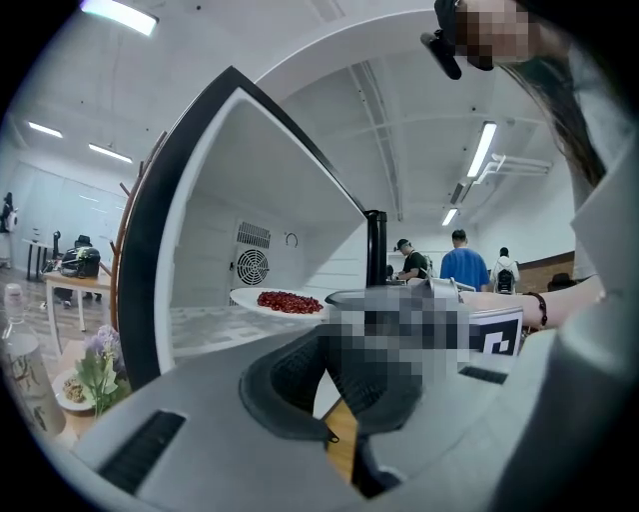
**Question:** What is the direct line distance between point column 430, row 173 and point column 290, row 212? Give it in cm. Return JSON.
**Answer:** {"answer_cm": 385.6}

**Question:** Tell me the distance from the camera to point column 290, row 212. Give it in cm. Return JSON.
**Answer:** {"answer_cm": 34.2}

**Question:** How far apart, point to point, are point column 398, row 154 and point column 321, row 330? Give it in cm. Return JSON.
**Answer:** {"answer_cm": 338.0}

**Question:** What's the distance from my viewpoint to point column 430, row 173? Give it in cm. Return JSON.
**Answer:** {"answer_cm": 268.4}

